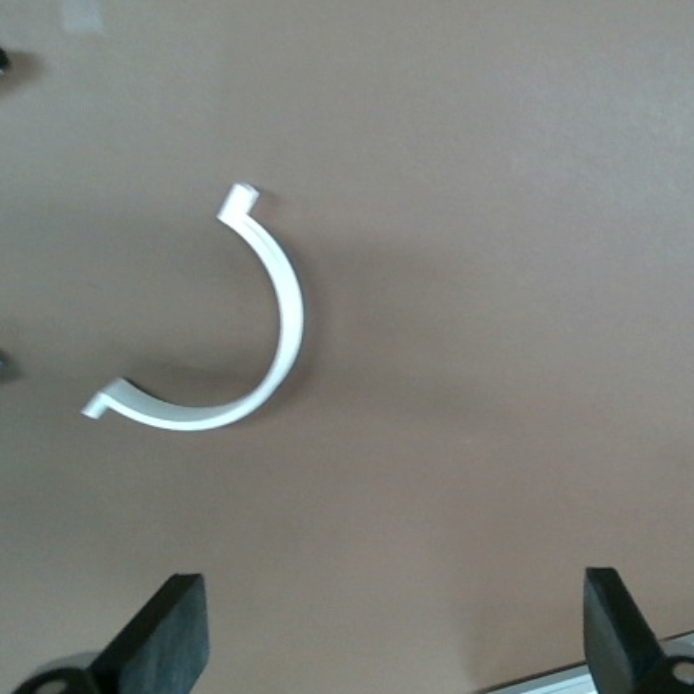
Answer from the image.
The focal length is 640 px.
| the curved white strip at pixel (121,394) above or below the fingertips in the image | Above |
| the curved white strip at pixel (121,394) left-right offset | Left 20.9cm |
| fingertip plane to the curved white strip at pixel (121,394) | 27.6cm |
